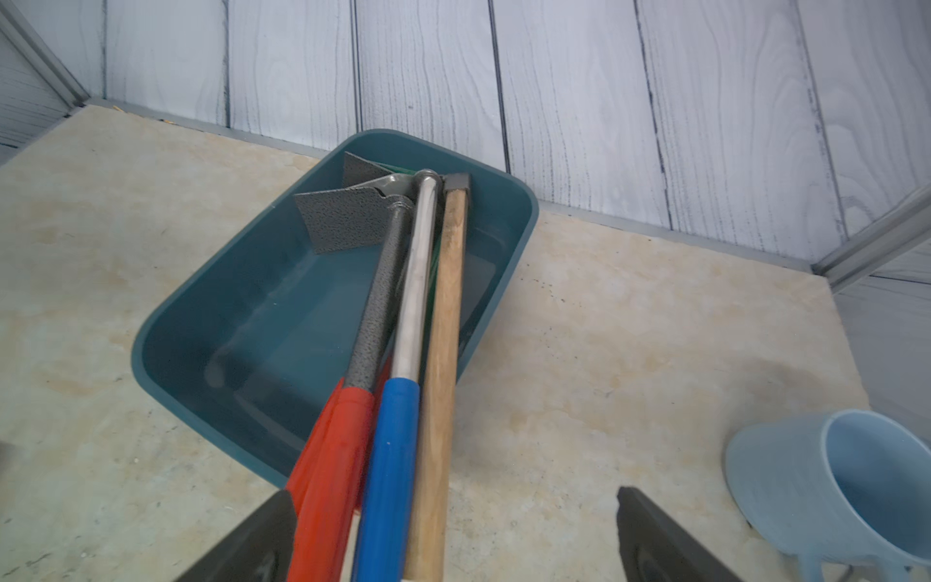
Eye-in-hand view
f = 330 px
Compared with the fingertips, the blue grip @ [391, 454] sits off to the side by 4 cm to the left.
Projected onto the approach axis, the distance from the fingertips to the blue grip @ [391, 454] comes to 7 cm.
Projected onto the approach axis, the distance from the fingertips to the plain wooden handle @ [442, 328] comes to 16 cm.
